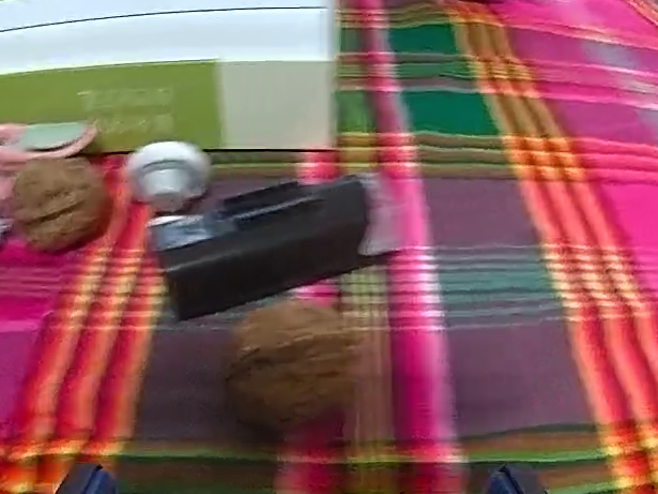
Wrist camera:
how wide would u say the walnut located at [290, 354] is Somewhere near 2.7 centimeters.
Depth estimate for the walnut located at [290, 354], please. The depth is 13.6 centimeters.
